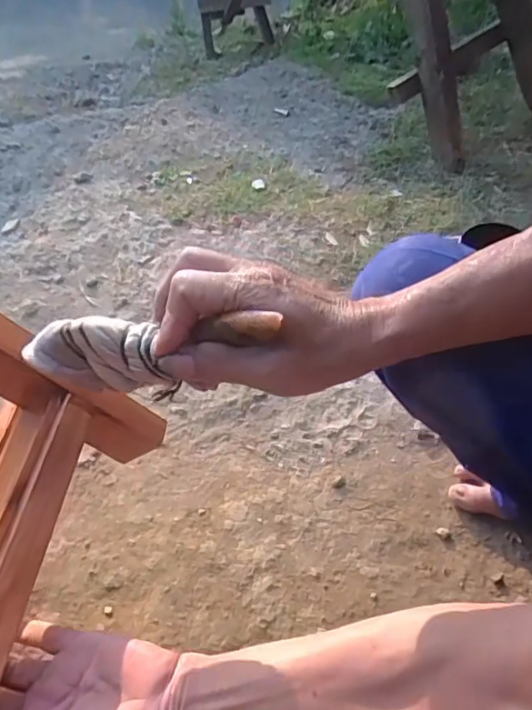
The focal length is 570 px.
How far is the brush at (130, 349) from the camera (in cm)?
36.0
